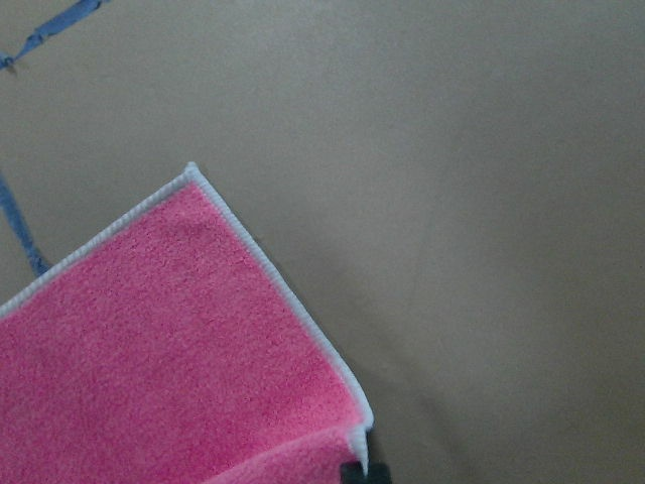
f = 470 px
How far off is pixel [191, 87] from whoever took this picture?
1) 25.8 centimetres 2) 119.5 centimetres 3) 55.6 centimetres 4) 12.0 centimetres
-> 1
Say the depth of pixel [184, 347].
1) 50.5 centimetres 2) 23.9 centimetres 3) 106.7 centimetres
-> 2
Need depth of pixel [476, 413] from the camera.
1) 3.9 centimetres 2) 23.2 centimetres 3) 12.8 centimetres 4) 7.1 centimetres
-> 2
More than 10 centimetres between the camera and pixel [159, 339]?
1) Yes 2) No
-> 1
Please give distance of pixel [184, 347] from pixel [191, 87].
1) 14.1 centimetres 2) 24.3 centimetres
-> 1
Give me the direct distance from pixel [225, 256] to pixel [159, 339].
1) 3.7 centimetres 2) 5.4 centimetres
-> 2
